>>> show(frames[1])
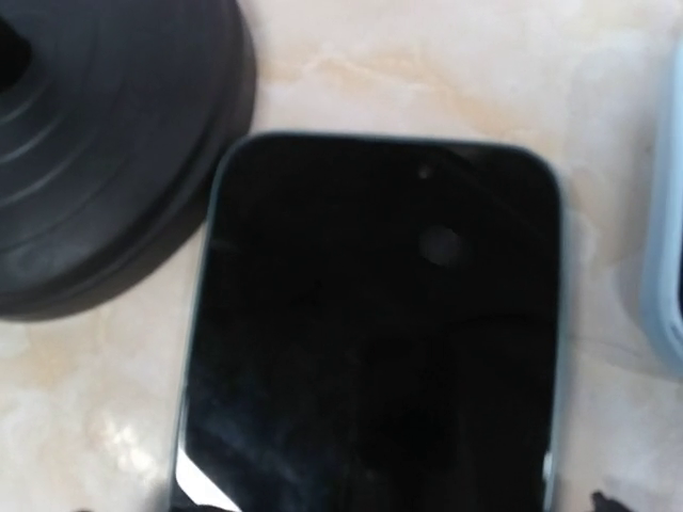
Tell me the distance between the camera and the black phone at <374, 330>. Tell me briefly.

100 millimeters.

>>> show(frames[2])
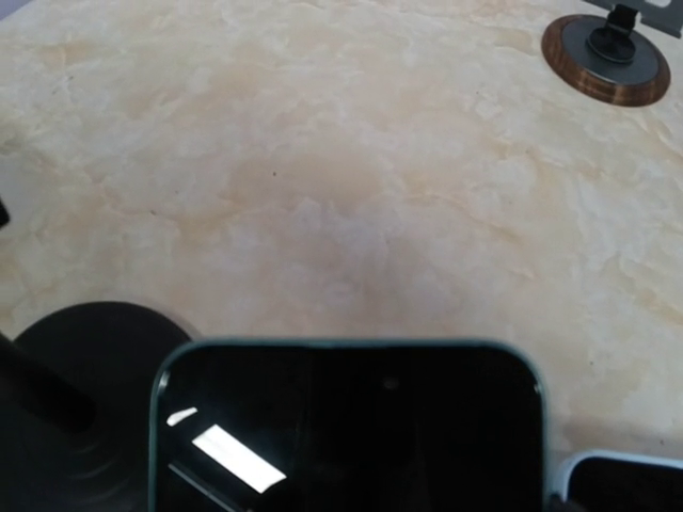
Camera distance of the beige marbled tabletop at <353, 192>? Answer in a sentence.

The camera is 284 millimeters from the beige marbled tabletop at <353, 192>.

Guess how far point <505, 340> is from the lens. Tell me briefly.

241 millimeters, roughly.

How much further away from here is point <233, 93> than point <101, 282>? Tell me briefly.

About 67 millimeters.

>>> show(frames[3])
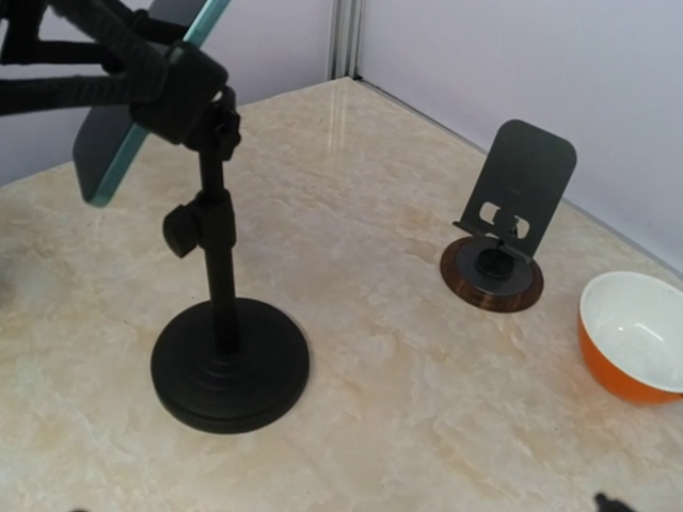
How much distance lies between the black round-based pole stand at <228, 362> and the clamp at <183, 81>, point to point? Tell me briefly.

Estimated: 223 millimeters.

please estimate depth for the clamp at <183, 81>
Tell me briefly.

189 millimeters or so.

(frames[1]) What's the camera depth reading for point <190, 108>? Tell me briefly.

About 110 millimeters.

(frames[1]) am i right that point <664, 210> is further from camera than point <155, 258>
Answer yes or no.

No.

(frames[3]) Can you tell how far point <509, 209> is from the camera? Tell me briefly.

Its depth is about 420 millimeters.

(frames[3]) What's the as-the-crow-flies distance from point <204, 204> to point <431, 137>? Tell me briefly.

I'd say 438 millimeters.

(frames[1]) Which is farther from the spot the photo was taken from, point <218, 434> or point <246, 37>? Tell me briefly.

point <246, 37>

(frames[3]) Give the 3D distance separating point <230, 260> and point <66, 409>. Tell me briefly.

Close to 165 millimeters.

